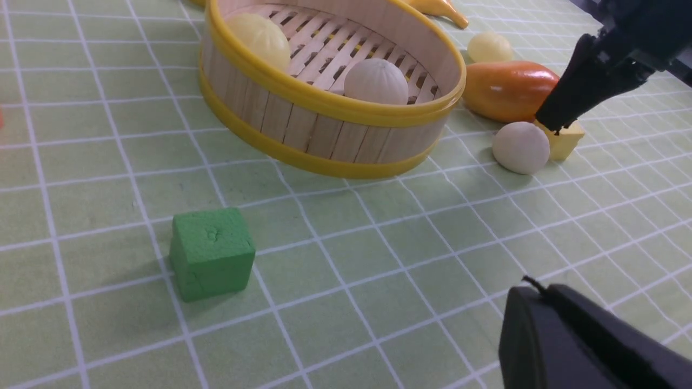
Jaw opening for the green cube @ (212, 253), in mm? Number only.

47

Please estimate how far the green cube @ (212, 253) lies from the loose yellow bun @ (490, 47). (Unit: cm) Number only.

45.7

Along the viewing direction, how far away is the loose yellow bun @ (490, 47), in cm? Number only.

57.9

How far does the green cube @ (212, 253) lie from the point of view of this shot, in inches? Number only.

9.7

